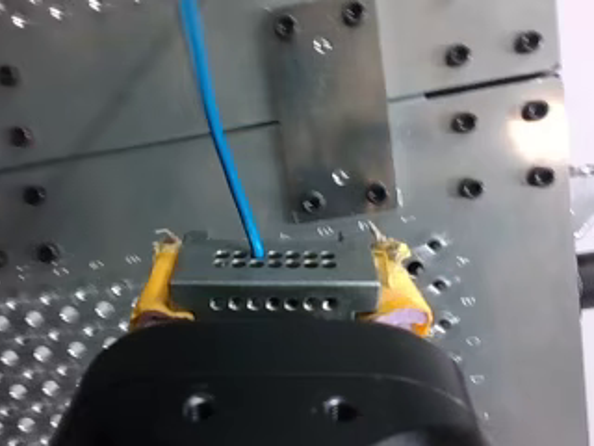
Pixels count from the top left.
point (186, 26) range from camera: 0.270 m
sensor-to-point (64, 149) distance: 0.284 m
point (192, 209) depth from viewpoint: 0.281 m
